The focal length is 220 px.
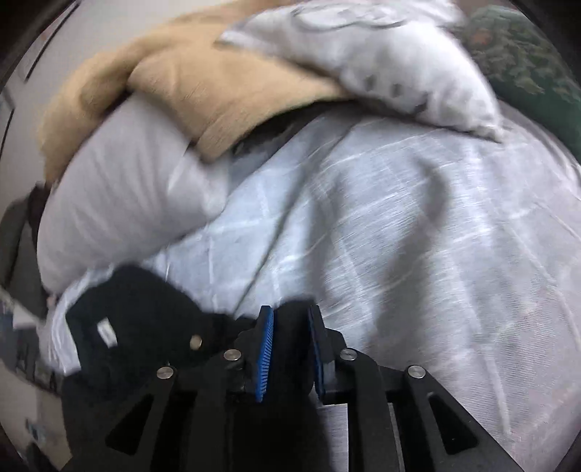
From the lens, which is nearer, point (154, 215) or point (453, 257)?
point (453, 257)

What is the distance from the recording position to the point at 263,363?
7.8cm

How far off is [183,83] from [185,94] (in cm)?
1.3

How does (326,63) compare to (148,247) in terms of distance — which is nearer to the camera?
(326,63)

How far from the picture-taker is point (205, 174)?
20.8 cm

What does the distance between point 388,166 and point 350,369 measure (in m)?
0.17

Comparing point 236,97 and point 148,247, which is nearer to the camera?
point 236,97

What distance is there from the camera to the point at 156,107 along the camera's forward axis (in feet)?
0.55

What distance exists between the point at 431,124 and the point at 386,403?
10.75 inches

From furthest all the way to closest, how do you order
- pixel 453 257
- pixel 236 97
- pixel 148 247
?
pixel 148 247 → pixel 236 97 → pixel 453 257

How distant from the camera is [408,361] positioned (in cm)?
10.0

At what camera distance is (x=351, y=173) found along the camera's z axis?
0.618 feet

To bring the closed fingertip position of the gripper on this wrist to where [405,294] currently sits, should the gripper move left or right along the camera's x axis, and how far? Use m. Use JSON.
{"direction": "right", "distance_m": 0.065}

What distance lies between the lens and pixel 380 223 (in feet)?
0.49

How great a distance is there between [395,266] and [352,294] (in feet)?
0.11

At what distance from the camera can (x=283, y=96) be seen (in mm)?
175

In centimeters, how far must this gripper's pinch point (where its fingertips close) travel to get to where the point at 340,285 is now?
3.6

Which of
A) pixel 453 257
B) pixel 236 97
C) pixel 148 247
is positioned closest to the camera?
pixel 453 257

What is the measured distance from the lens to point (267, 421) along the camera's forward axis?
0.320ft

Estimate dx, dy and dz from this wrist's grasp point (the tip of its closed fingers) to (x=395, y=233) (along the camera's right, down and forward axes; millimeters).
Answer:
(70, -50, 12)

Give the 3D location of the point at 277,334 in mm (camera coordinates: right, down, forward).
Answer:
(-8, 48, 126)

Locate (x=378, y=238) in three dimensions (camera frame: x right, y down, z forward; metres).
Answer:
(0.059, -0.010, 0.144)

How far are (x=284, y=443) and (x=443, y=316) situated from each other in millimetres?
111

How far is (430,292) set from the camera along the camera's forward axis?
10.8 centimetres

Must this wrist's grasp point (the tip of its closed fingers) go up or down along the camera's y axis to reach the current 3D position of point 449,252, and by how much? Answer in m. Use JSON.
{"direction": "up", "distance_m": 0.037}

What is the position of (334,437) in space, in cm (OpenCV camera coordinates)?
(2.4, 10.4, 9.3)

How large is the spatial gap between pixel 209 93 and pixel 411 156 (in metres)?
0.20
